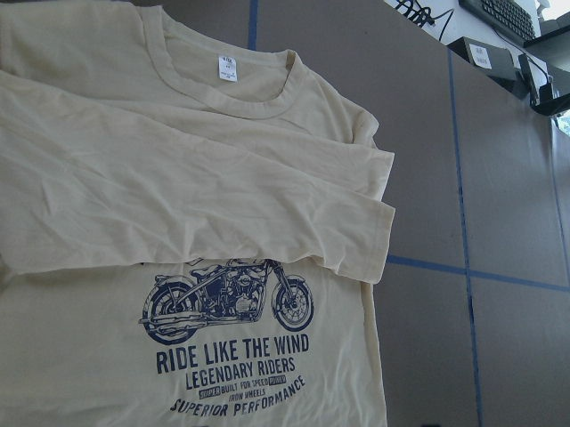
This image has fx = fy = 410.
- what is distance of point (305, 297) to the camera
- 42.2 cm
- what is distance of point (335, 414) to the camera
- 41.1 cm
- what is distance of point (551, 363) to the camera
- 74.3 cm
